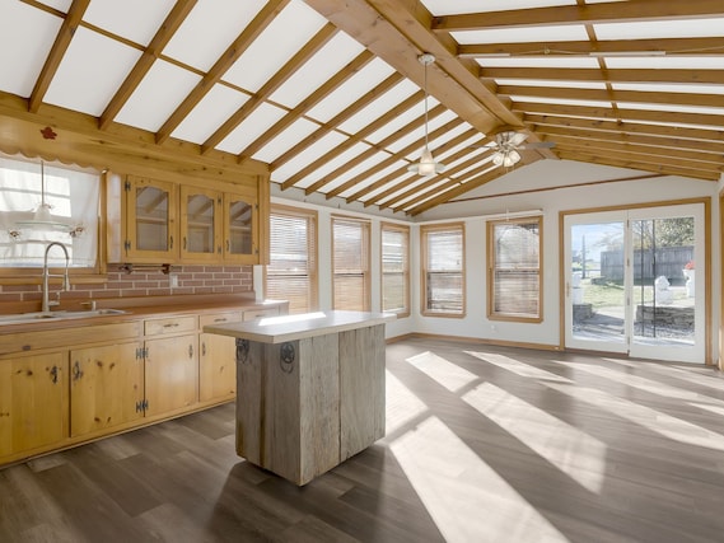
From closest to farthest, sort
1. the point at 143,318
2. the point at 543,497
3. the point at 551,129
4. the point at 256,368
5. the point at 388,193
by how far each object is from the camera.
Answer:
the point at 543,497 < the point at 256,368 < the point at 143,318 < the point at 551,129 < the point at 388,193

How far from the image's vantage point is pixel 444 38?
3.04 metres

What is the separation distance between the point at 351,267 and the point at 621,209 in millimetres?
4141

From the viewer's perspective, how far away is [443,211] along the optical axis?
25.6 ft

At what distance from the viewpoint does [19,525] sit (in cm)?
219

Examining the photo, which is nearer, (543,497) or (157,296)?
(543,497)

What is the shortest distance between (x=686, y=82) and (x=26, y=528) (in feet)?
16.0

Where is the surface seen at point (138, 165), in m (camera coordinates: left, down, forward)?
(1.98, -0.94, 3.73)

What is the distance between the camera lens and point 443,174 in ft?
21.5

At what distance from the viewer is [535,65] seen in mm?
3404

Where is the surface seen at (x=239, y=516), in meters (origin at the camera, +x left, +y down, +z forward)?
(0.64, 1.30, 2.20)

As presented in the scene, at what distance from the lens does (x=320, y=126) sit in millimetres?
4386

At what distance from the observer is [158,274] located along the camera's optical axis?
413 centimetres

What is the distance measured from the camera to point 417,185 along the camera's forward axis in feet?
22.0

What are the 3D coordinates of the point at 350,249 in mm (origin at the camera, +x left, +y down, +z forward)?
(180, -354, 6749)

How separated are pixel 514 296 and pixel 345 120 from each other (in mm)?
4348

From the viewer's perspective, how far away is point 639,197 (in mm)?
5760

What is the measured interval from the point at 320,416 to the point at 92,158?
9.31ft

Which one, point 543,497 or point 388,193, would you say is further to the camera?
point 388,193

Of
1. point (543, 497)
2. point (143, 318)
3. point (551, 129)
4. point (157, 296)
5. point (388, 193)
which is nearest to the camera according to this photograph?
point (543, 497)

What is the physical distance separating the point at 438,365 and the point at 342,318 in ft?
9.73

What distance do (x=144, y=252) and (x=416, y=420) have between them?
2.82 metres

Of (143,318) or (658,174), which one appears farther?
(658,174)
